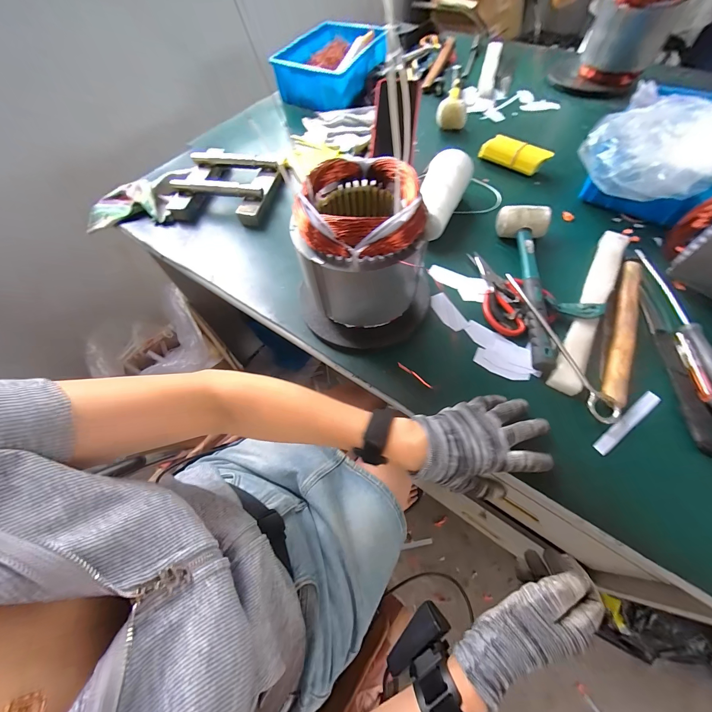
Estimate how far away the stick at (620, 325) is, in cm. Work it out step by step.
Edge pixels: (636, 260), (613, 407)
Physical span ≈ 20.0 cm
Span in the image = √((636 − 613)² + (407 − 260)²) = 149 px
Focal length ≈ 300 px
Depth = focal length × physical span ÷ span in the image = 300 × 20.0 ÷ 149 = 40.3 cm
